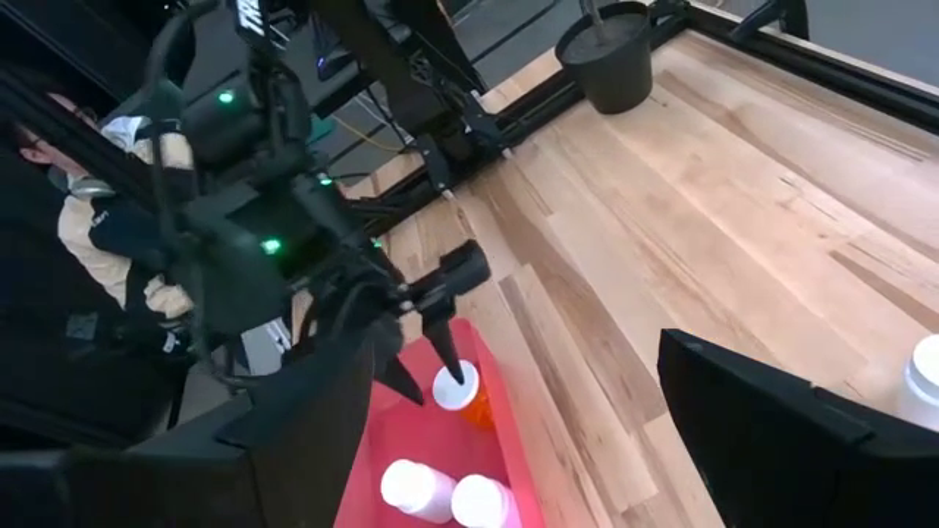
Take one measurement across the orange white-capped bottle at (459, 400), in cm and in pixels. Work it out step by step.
Actual size ≈ 3.9 cm
Endpoints: (444, 407), (484, 390)
Size in pixels = √((484 - 444)² + (407 - 390)²) = 43 px
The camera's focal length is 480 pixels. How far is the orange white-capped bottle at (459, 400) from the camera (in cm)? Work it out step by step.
Depth = focal length · actual size / size in pixels = 480 · 3.9 / 43 = 43.5 cm
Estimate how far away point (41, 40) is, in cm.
205.8
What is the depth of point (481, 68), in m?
2.693
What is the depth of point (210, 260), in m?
0.270
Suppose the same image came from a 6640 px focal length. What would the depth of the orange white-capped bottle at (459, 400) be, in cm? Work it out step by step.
Depth = focal length · actual size / size in pixels = 6640 · 3.9 / 43 = 602.2 cm
